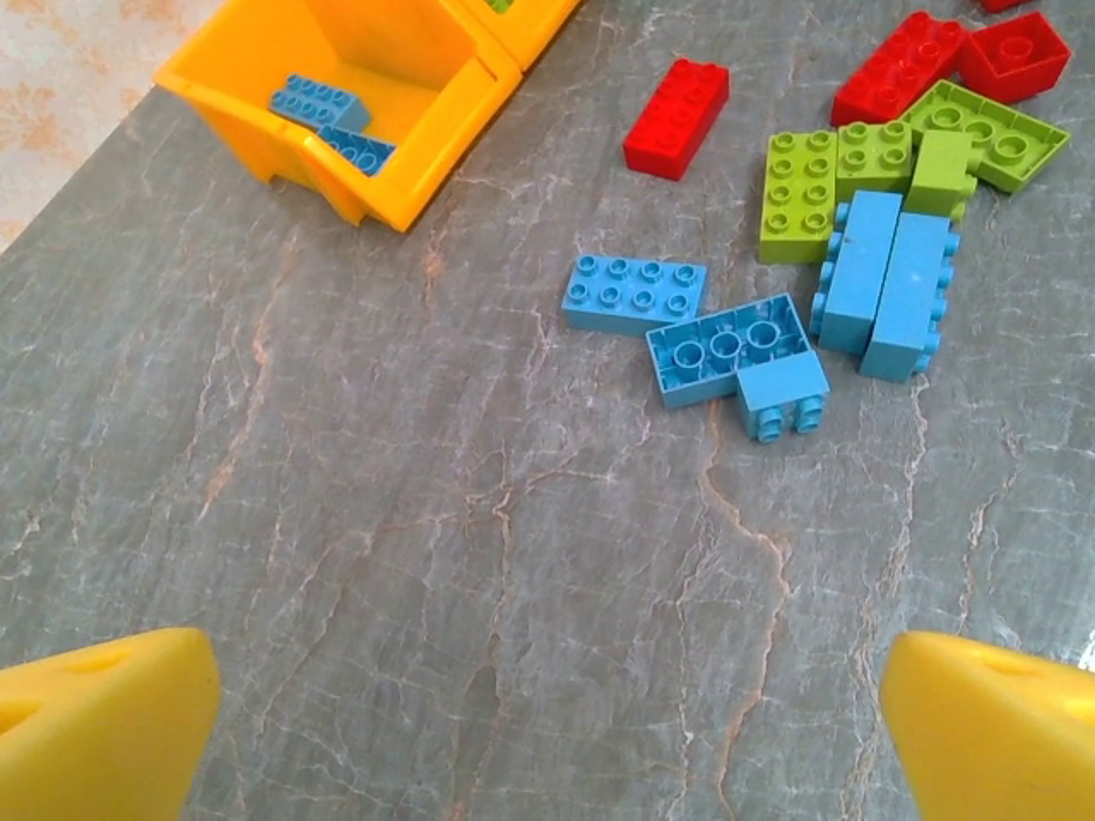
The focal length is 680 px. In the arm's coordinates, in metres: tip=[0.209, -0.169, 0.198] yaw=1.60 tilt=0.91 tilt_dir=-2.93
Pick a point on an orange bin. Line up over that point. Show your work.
Orange bin: at (432, 67)
Spot straight below the gripper: (668, 703)
Gap right in the image: about -0.110 m
Gap up in the image: about 0.364 m
Image right, in the arm's axes = (cos(yaw), sin(yaw)) = (cos(1.60), sin(1.60)) = (-0.029, 1.000)
Image up, in the arm's axes = (-sin(yaw), cos(yaw)) = (-1.000, -0.029)
Move = gap right * image right + gap up * image up = -0.110 * (-0.029, 1.000) + 0.364 * (-1.000, -0.029) = (-0.361, -0.121) m
New position = tip + move = (0.209, -0.169) + (-0.361, -0.121) = (-0.152, -0.290) m
Length of the move = sqrt((-0.361)^2 + (-0.121)^2) = 0.381 m
Already lined up (within 0.02 m)? 0.381 >= 0.02, so no
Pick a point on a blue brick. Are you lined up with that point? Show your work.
Blue brick: at (618, 295)
Spot straight below the gripper: (668, 703)
Gap right in the image: about -0.006 m
Gap up in the image: about 0.175 m
Image right, in the arm's axes = (cos(yaw), sin(yaw)) = (cos(1.60), sin(1.60)) = (-0.029, 1.000)
Image up, in the arm's axes = (-sin(yaw), cos(yaw)) = (-1.000, -0.029)
Move = gap right * image right + gap up * image up = -0.006 * (-0.029, 1.000) + 0.175 * (-1.000, -0.029) = (-0.175, -0.011) m
New position = tip + move = (0.209, -0.169) + (-0.175, -0.011) = (0.034, -0.180) m
Length of the move = sqrt((-0.175)^2 + (-0.011)^2) = 0.175 m
Lined up (within 0.02 m)? 0.175 >= 0.02, so no
